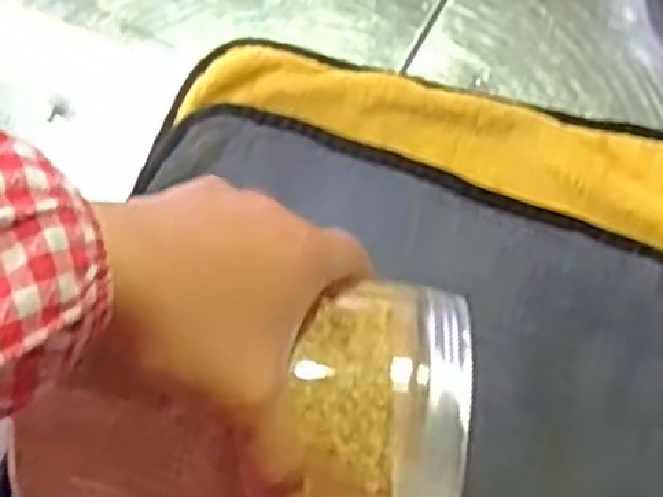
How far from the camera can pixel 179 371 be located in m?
0.304

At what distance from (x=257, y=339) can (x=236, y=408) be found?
0.071ft

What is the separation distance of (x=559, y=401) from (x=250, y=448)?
171mm

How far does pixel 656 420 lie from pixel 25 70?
0.330m

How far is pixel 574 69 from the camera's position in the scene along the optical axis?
0.529 meters

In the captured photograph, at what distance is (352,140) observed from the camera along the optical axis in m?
0.484

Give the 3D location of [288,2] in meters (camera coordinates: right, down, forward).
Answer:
(-0.023, -0.132, 0.521)

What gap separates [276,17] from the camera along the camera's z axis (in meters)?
0.515

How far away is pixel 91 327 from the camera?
27.9cm

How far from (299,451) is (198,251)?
0.071 metres

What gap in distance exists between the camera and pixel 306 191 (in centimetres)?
46.8

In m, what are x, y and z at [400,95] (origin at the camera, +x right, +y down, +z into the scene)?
(0.032, -0.075, 0.486)

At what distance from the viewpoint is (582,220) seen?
0.476 meters

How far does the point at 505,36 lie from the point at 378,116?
9.7 cm

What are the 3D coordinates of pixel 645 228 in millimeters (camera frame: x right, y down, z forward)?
(141, -11, 475)

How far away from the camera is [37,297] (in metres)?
0.253

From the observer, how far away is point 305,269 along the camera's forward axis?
1.114 feet
